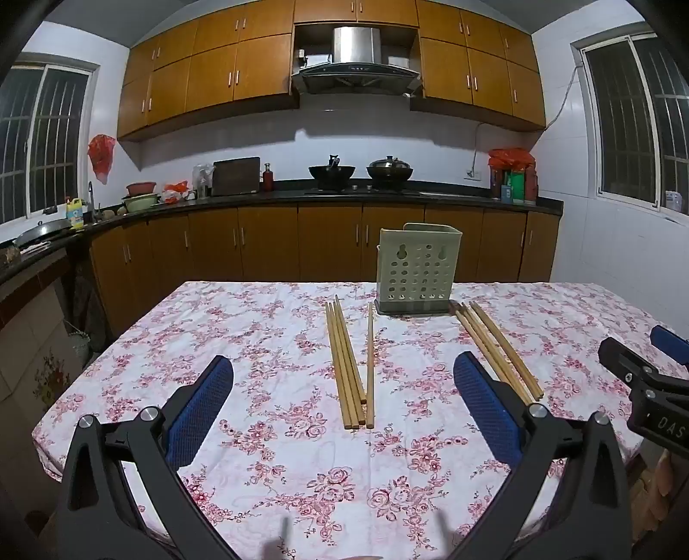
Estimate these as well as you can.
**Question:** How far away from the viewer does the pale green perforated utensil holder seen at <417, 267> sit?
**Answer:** 41cm

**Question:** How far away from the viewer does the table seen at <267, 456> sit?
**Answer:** 19cm

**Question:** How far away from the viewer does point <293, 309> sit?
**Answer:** 45cm

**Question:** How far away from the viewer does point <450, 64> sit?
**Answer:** 131cm

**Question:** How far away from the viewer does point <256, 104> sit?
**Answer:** 156cm

